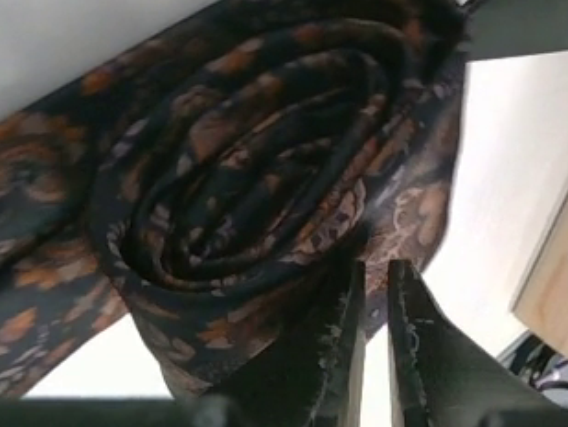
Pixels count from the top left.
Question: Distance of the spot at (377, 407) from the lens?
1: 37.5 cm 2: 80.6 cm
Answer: 1: 37.5 cm

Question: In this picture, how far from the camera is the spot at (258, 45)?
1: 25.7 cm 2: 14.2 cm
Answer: 2: 14.2 cm

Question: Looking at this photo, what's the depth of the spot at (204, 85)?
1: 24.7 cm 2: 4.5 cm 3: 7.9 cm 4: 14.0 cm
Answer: 4: 14.0 cm

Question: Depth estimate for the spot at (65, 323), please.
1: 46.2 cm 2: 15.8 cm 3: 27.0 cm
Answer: 2: 15.8 cm

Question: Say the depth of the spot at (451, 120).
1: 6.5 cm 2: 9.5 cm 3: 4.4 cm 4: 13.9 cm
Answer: 4: 13.9 cm

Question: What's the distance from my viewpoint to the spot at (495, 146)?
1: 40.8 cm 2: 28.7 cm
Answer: 2: 28.7 cm

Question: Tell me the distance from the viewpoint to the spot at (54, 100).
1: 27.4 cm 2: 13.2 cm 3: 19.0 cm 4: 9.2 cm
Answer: 2: 13.2 cm

